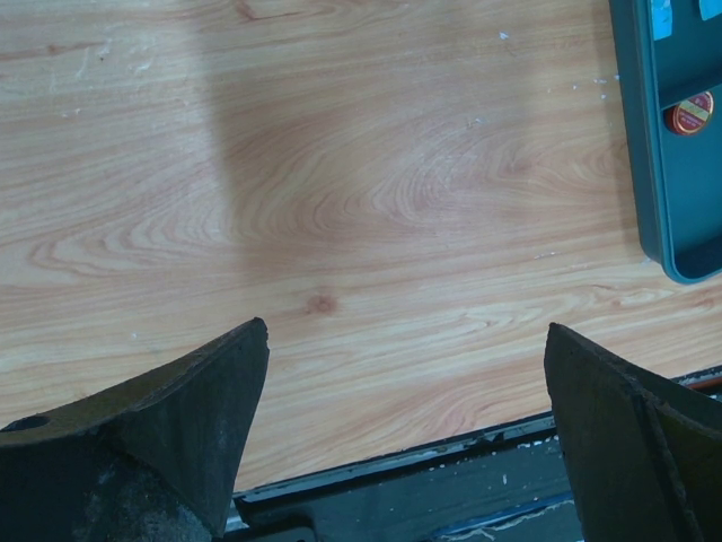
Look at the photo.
I want the one farther from the camera, point (168, 519) or point (45, 289).
(A) point (168, 519) (B) point (45, 289)
(B)
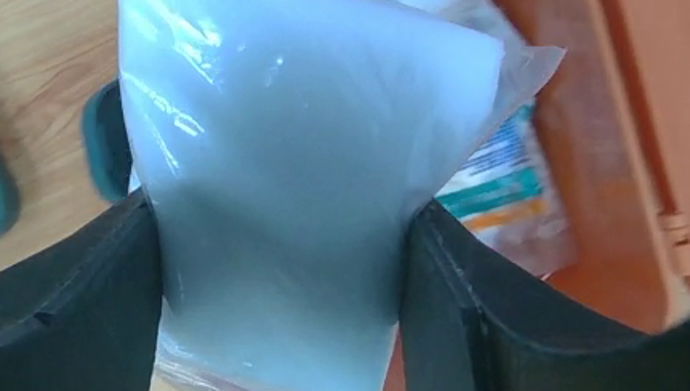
I want the one farther from the camera, point (42, 289) or point (144, 202).
(A) point (144, 202) (B) point (42, 289)
(A)
